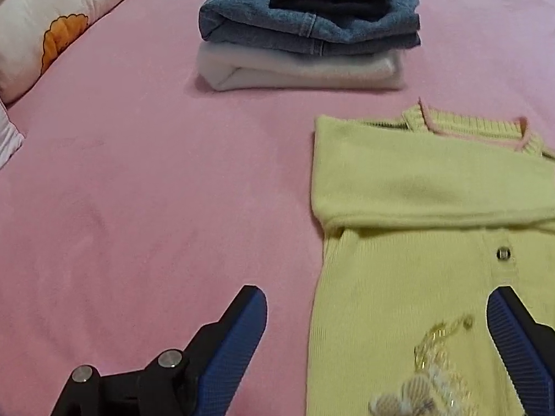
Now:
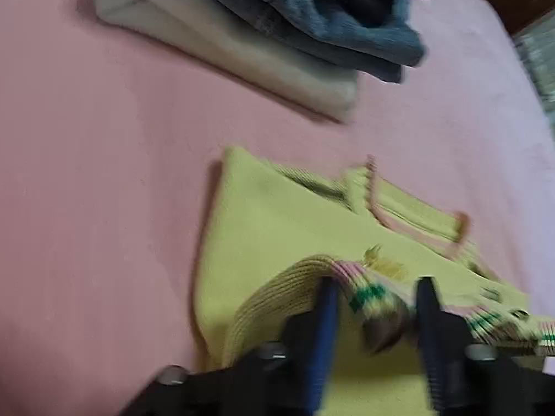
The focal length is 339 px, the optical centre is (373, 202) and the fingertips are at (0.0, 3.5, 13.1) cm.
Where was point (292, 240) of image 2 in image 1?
[373, 155]
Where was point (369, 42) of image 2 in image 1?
[379, 29]
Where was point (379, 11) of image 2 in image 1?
[376, 8]
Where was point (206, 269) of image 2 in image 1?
[316, 184]
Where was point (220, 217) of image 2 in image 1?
[318, 155]
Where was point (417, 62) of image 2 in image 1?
[419, 26]
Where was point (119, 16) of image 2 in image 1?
[227, 83]
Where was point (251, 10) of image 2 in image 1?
[303, 45]
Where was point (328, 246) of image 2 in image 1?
[402, 154]
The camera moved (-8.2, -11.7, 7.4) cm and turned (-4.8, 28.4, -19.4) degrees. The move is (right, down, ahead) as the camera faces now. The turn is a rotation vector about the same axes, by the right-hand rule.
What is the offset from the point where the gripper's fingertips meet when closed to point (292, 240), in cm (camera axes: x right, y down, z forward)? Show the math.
Match in image 1: (373, 155)
Lens distortion: small
Without the rotation = (373, 155) rotated by (4.8, -28.4, 19.4) degrees = (217, 90)
Parallax in y = 90 - 240 = -150 px
Pixels from centre = 90 - 202 = -112 px
Depth = (focal length * move down - pixels from centre * move ahead) / parallax = (339 * (-11.7) - (-112) * 7.4) / (-150) = (-3966.3 - (-828.8)) / (-150) = -3137.5 / (-150) = 20.9 cm
Right of the camera = (x - centre x) * depth / focal length = (292 - 373) * 20.9 / 339 = -5.0 cm
Down from the camera = (y - centre y) * depth / focal length = (240 - 202) * 20.9 / 339 = 2.3 cm
From the fingertips = (right, down, depth) - fingertips = (-5.0, 2.3, 20.9) - (0.0, 3.5, 13.1) = (-5.0, -1.2, 7.8) cm
Is that point where the fingertips would close? no
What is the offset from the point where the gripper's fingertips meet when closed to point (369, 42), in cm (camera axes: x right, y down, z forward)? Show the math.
Match in image 1: (379, 29)
Lens distortion: too large to triangulate
Depth by eye ~ 23.5 cm
Right of the camera ~ -0.3 cm
Down from the camera ~ -12.0 cm
From the fingertips = (right, down, depth) - fingertips = (-0.3, -12.0, 23.5) - (0.0, 3.5, 13.1) = (-0.3, -15.5, 10.4) cm
Is that point where the fingertips would close? no
